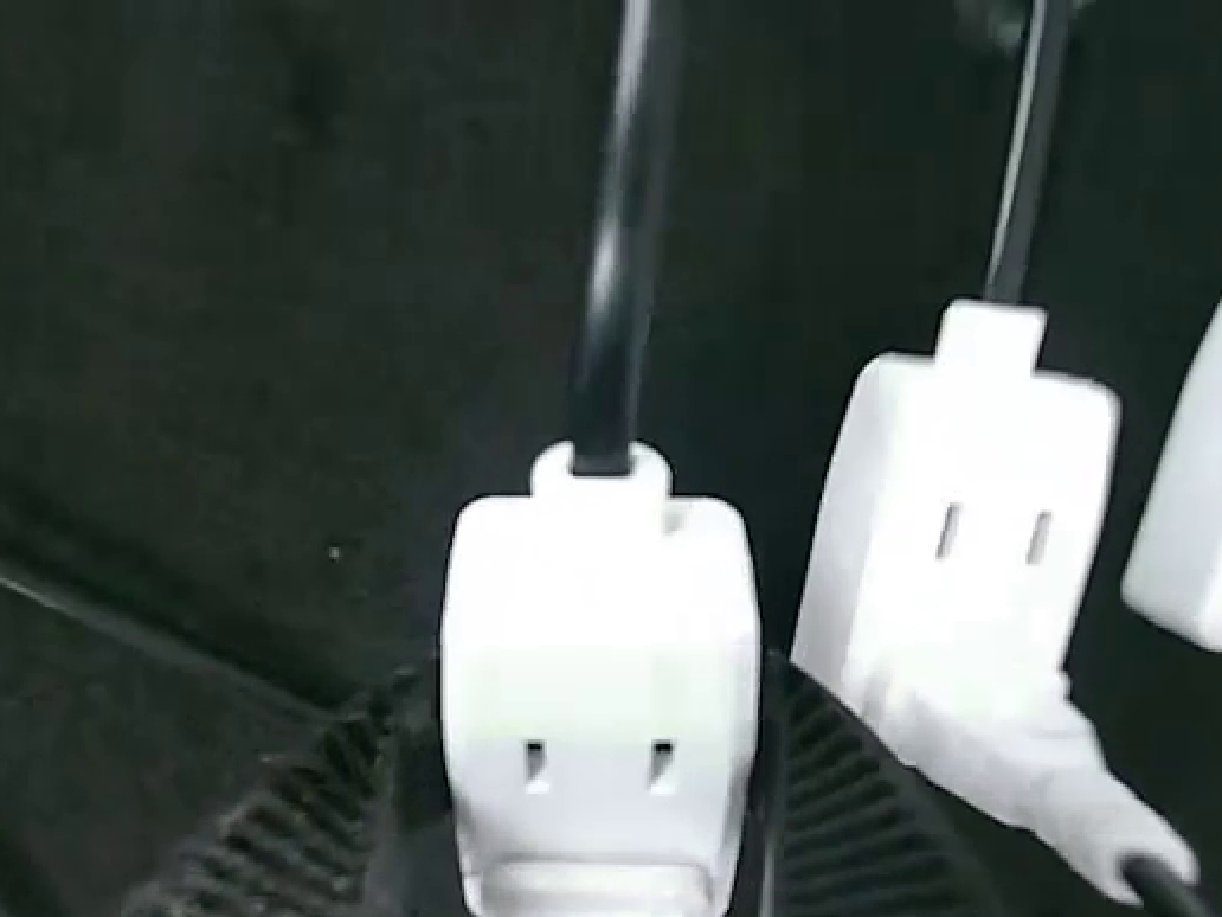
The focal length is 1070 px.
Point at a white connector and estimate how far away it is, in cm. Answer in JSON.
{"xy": [962, 510], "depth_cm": 13.0}
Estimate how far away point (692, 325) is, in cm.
14.3
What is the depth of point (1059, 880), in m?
0.170
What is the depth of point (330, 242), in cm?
13.7
